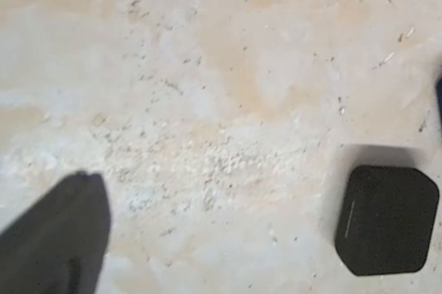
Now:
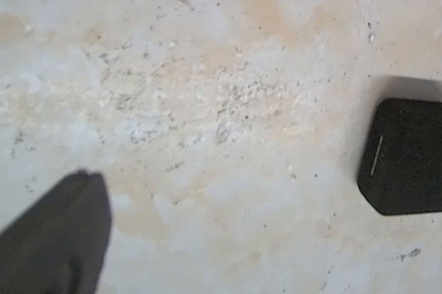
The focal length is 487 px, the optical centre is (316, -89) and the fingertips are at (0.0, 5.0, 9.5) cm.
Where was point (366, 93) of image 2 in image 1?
[340, 161]
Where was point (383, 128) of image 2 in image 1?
[355, 193]
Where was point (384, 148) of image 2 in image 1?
[356, 212]
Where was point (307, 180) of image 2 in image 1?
[287, 244]
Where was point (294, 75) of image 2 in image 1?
[272, 147]
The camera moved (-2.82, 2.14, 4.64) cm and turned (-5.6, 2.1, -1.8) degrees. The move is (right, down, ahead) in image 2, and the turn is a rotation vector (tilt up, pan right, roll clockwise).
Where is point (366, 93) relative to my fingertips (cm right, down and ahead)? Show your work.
Same point in image 1: (340, 161)
Lens distortion: small
Corrected for the turn = (340, 161) rotated by (5.6, -2.1, 1.8) degrees = (315, 104)
Disparity in x = 315 - 366 = -51 px
Pixels from centre = 315 - 316 = -1 px
Depth = (focal length × move right - pixels from centre × move ahead) / disparity = (487 × (-2.82) - (-1) × 4.64) / (-51) = (-1373.34 - (-4.64)) / (-51) = -1368.7 / (-51) = 26.8 cm
Right of the camera ≈ 2.8 cm
Down from the camera ≈ 9.4 cm
From the fingertips = (right, down, depth) - fingertips = (2.8, 9.4, 26.8) - (0.0, 5.0, 9.5) = (2.8, 4.4, 17.3) cm
Would closing now pinch that exact spot? no
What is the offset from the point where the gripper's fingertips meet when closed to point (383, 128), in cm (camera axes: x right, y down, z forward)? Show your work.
Same point in image 1: (355, 193)
Lens distortion: small
Corrected for the turn = (355, 193) rotated by (5.6, -2.1, 1.8) degrees = (328, 133)
Disparity in x = 328 - 383 = -55 px
Pixels from centre = 328 - 316 = 12 px
Depth = (focal length × move right - pixels from centre × move ahead) / disparity = (487 × (-2.82) - 12 × 4.64) / (-55) = (-1373.34 - 55.68) / (-55) = -1429.02 / (-55) = 26.0 cm
Right of the camera ≈ 3.6 cm
Down from the camera ≈ 10.8 cm
From the fingertips = (right, down, depth) - fingertips = (3.6, 10.8, 26.0) - (0.0, 5.0, 9.5) = (3.6, 5.8, 16.5) cm
Would closing now pinch that exact spot? no
